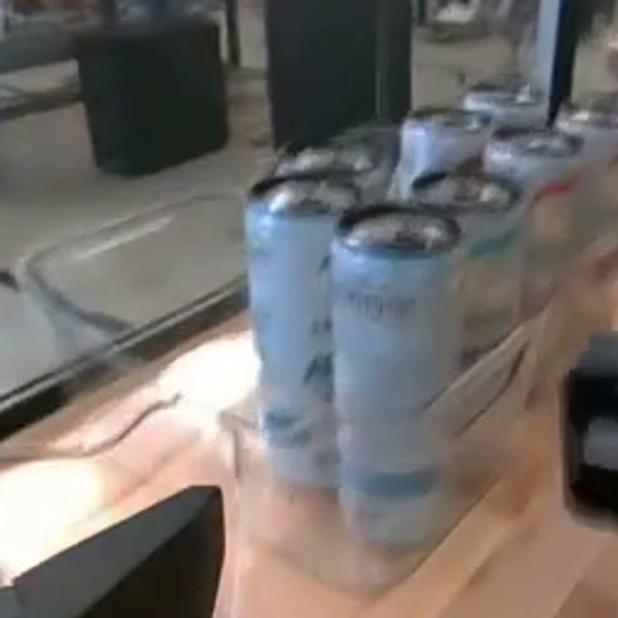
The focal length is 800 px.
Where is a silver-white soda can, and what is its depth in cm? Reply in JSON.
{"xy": [476, 197], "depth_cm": 36.3}
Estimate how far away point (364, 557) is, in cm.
38.4
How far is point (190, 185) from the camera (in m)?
3.338
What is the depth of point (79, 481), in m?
0.430
